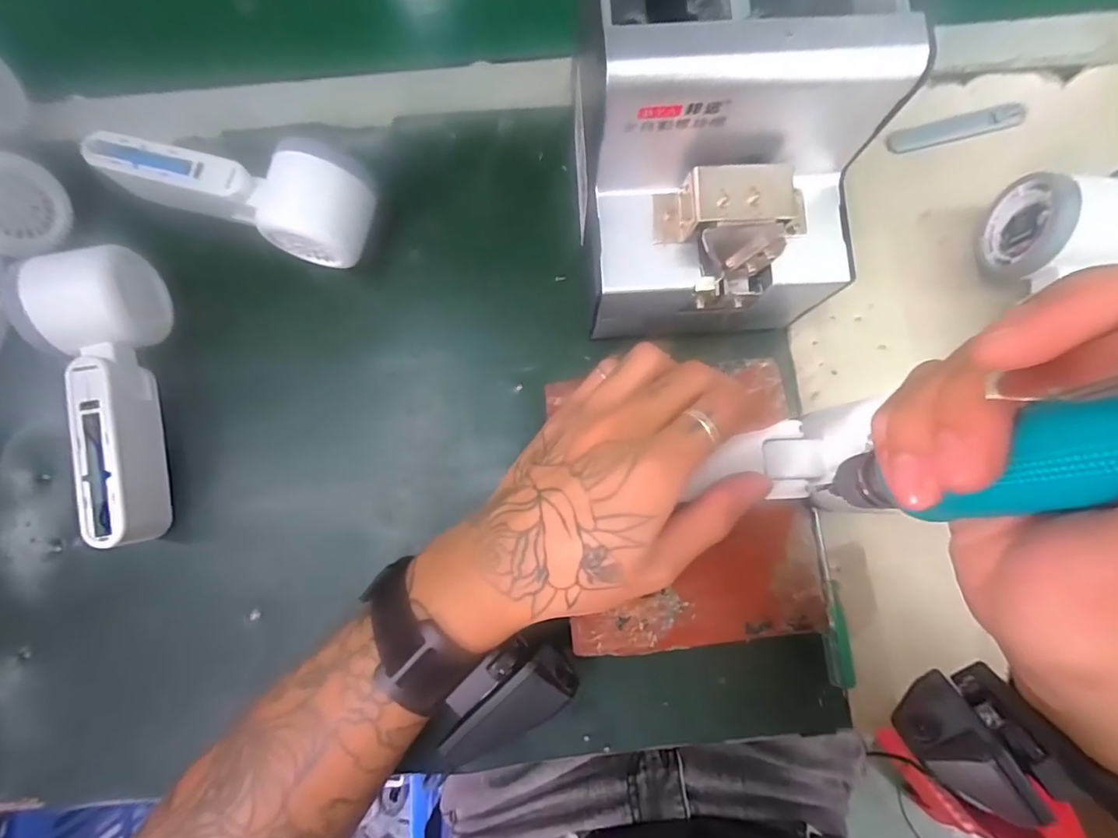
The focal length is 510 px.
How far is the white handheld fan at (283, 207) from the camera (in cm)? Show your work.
Edges: (83, 138), (366, 246)
Physical size ≈ 18.1 cm
Apparent size = √((366 - 83)² + (246 - 138)²) = 303 px
Depth = focal length × physical size / apparent size = 510 × 18.1 / 303 = 30.5 cm
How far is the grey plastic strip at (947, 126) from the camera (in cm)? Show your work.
Edges: (885, 145), (1026, 111)
Physical size ≈ 9.7 cm
Apparent size = √((1026 - 885)² + (145 - 111)²) = 145 px
Depth = focal length × physical size / apparent size = 510 × 9.7 / 145 = 34.1 cm
